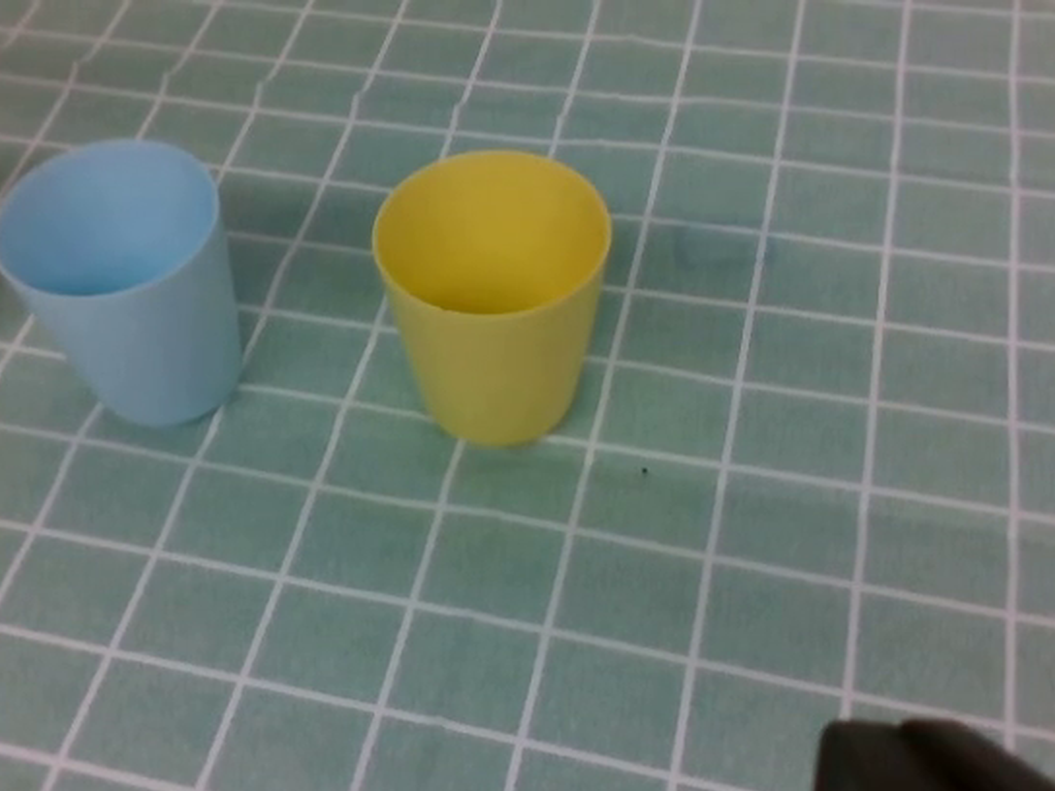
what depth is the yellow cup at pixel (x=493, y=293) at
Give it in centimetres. 45.0 cm.
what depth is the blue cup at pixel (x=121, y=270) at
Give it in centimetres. 45.1 cm.
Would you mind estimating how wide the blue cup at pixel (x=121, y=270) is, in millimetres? 72 mm.
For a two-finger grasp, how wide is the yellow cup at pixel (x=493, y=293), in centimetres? 6.8 cm.
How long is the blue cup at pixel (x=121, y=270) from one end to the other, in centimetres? 10.3 cm.
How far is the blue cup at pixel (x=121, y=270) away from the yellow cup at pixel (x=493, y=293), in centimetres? 14.3 cm.
